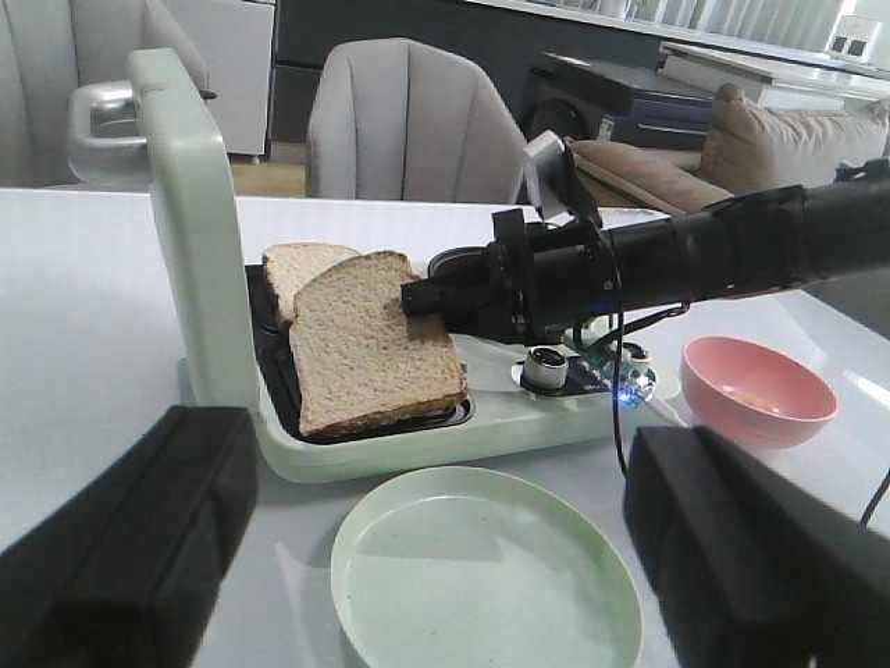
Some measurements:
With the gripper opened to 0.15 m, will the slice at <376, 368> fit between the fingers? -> yes
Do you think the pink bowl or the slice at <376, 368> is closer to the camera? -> slice
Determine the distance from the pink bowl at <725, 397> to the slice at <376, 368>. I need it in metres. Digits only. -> 0.303
